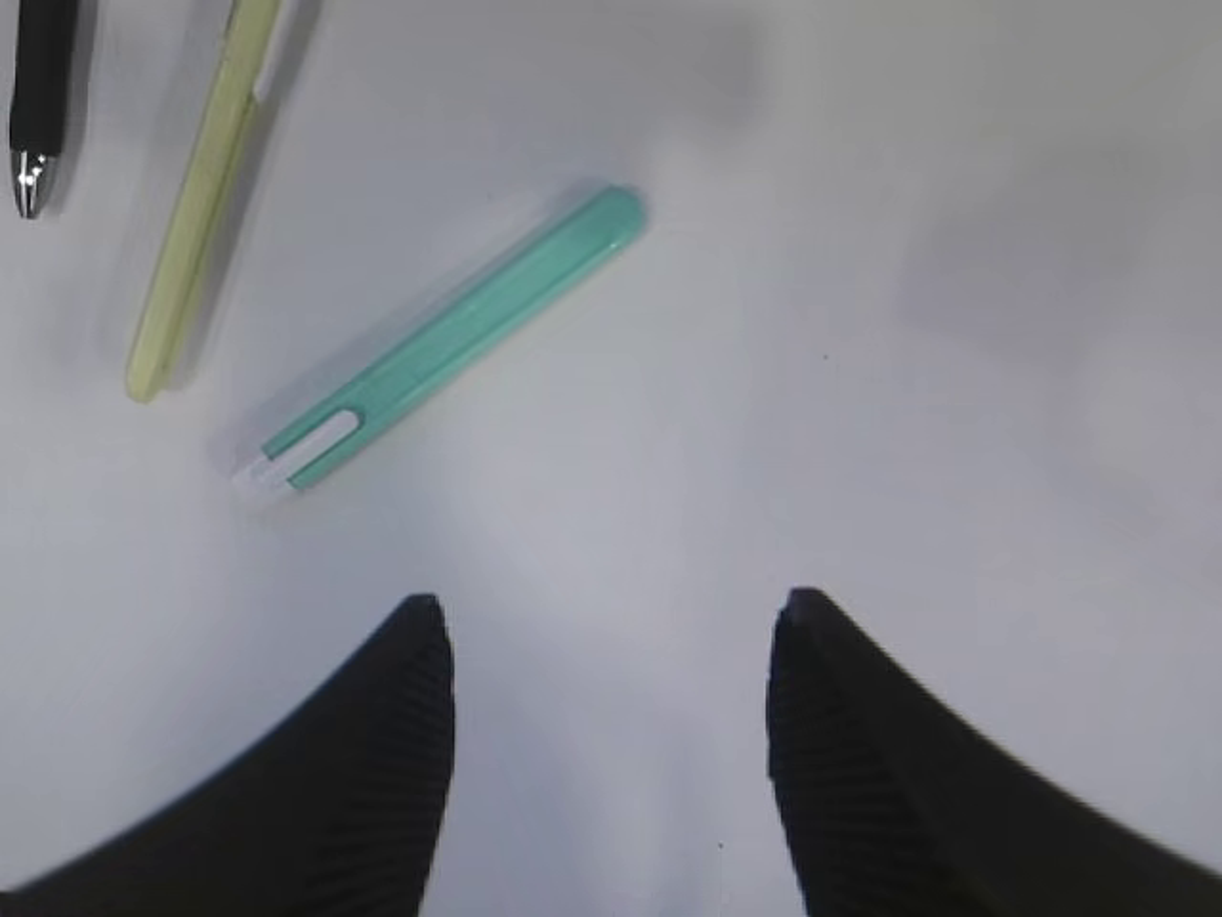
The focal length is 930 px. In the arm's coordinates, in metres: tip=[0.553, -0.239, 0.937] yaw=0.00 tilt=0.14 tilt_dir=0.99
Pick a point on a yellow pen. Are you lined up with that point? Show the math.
Yellow pen: at (199, 199)
Where the gripper would land: (554, 357)
Offset right in the picture ~ -0.085 m
Offset up in the picture ~ 0.043 m
Picture right, in the arm's axes = (cos(yaw), sin(yaw)) = (cos(0.00), sin(0.00)) = (1.000, 0.000)
Picture up, in the arm's axes = (-sin(yaw), cos(yaw)) = (0.000, 1.000)
Move = offset right * picture right + offset up * picture up = -0.085 * (1.000, 0.000) + 0.043 * (0.000, 1.000) = (-0.085, 0.043) m
New position = tip + move = (0.553, -0.239) + (-0.085, 0.043) = (0.468, -0.196) m
Distance to move = sqrt((-0.085)**2 + 0.043**2) = 0.095 m
Lined up (within 0.02 m)? 0.095 >= 0.02, so no
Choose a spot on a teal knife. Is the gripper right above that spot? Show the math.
Teal knife: at (449, 341)
Where the gripper would land: (554, 357)
Offset right in the picture ~ -0.027 m
Offset up in the picture ~ 0.007 m
Picture right, in the arm's axes = (cos(yaw), sin(yaw)) = (cos(0.00), sin(0.00)) = (1.000, 0.000)
Picture up, in the arm's axes = (-sin(yaw), cos(yaw)) = (0.000, 1.000)
Move = offset right * picture right + offset up * picture up = -0.027 * (1.000, 0.000) + 0.007 * (0.000, 1.000) = (-0.027, 0.007) m
New position = tip + move = (0.553, -0.239) + (-0.027, 0.007) = (0.526, -0.232) m
Distance to move = sqrt((-0.027)**2 + 0.007**2) = 0.028 m
Lined up (within 0.02 m)? 0.028 >= 0.02, so no
